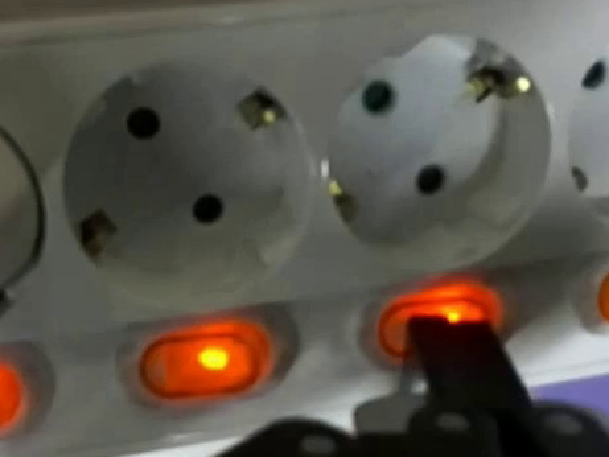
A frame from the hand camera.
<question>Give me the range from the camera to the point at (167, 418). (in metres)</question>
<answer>0.165</answer>
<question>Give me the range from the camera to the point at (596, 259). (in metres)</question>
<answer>0.176</answer>
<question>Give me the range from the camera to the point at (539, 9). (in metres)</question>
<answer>0.161</answer>
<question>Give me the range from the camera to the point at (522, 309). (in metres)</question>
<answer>0.175</answer>
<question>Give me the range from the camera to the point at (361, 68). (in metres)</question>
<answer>0.156</answer>
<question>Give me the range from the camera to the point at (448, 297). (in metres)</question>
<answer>0.170</answer>
